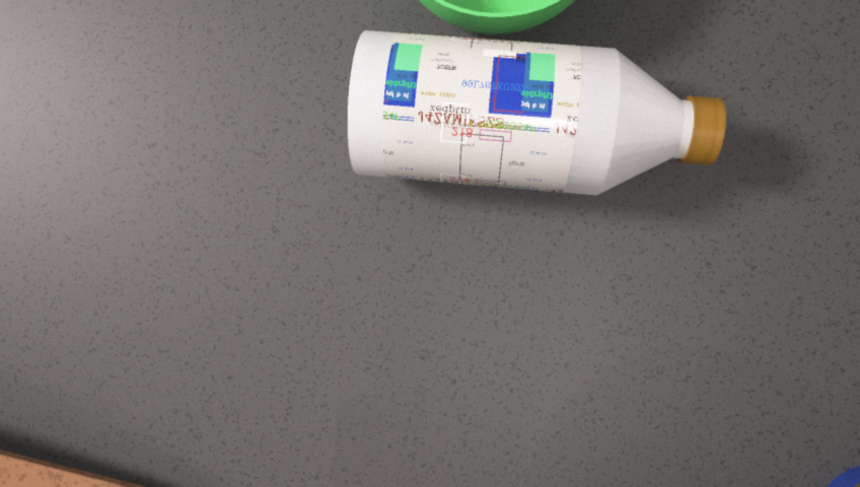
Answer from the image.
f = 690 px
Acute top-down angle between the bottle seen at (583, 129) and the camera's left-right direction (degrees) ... 5
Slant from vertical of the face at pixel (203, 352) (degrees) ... 90
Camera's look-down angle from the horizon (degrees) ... 85
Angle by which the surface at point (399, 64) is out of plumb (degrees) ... 68
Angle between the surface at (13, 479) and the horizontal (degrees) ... 11
